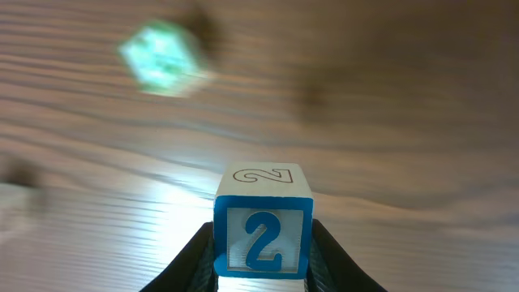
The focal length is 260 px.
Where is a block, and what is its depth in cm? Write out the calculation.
Position in the image: (263, 199)
Endpoints: (214, 217), (311, 222)
Span in pixels = √((311 - 214)² + (222 - 217)²) = 97 px
Real span ≈ 3.1 cm
Depth = focal length × real span / span in pixels = 260 × 3.1 / 97 = 8.3 cm
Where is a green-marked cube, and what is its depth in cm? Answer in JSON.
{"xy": [160, 53], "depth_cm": 13.6}
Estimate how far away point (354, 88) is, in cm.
15.7
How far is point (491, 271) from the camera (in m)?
0.165
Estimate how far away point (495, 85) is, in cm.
14.8
